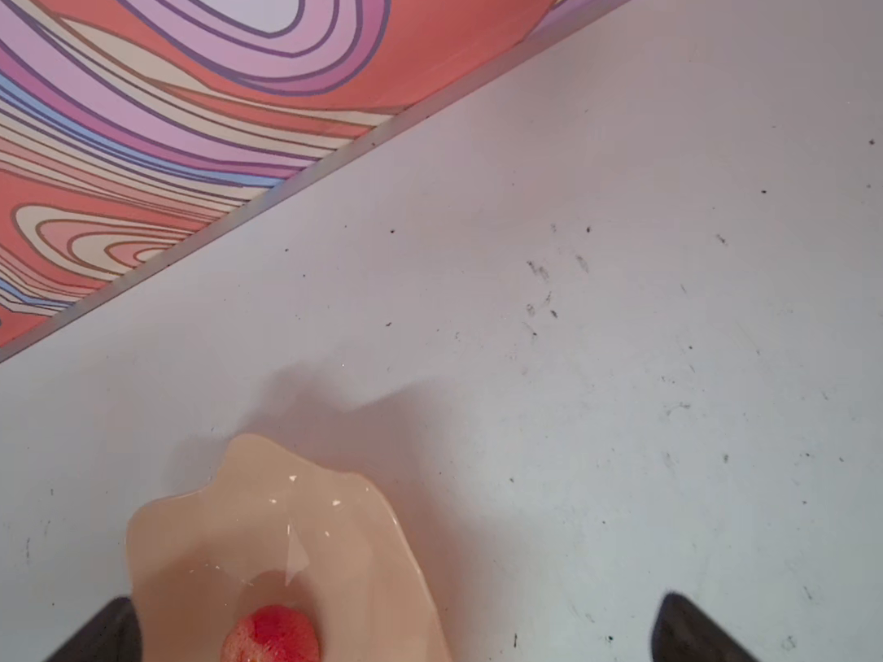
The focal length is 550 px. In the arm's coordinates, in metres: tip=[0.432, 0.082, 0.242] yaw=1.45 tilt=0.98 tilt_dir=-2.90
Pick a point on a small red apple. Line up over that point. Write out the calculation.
Small red apple: at (269, 659)
Where the gripper would land: (602, 590)
Gap right in the image ≈ -0.173 m
Gap up in the image ≈ -0.032 m
Image right, in the arm's axes = (cos(yaw), sin(yaw)) = (cos(1.45), sin(1.45)) = (0.121, 0.993)
Image up, in the arm's axes = (-sin(yaw), cos(yaw)) = (-0.993, 0.121)
Move = gap right · image right + gap up · image up = -0.173 · (0.121, 0.993) + (-0.032) · (-0.993, 0.121) = (0.011, -0.176) m
New position = tip + move = (0.432, 0.082) + (0.011, -0.176) = (0.443, -0.094) m
Length of the move = √(0.011² + (-0.176)²) = 0.176 m
Lined up to begin with (within 0.02 m)? 0.176 ≥ 0.02, so no
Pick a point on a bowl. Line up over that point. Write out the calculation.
Bowl: at (286, 531)
Where the gripper would land: (602, 590)
Gap right in the image ≈ -0.188 m
Gap up in the image ≈ 0.033 m
Image right, in the arm's axes = (cos(yaw), sin(yaw)) = (cos(1.45), sin(1.45)) = (0.121, 0.993)
Image up, in the arm's axes = (-sin(yaw), cos(yaw)) = (-0.993, 0.121)
Move = gap right · image right + gap up · image up = -0.188 · (0.121, 0.993) + 0.033 · (-0.993, 0.121) = (-0.056, -0.183) m
New position = tip + move = (0.432, 0.082) + (-0.056, -0.183) = (0.376, -0.101) m
Length of the move = √((-0.056)² + (-0.183)²) = 0.191 m
Lined up to begin with (within 0.02 m)? 0.191 ≥ 0.02, so no
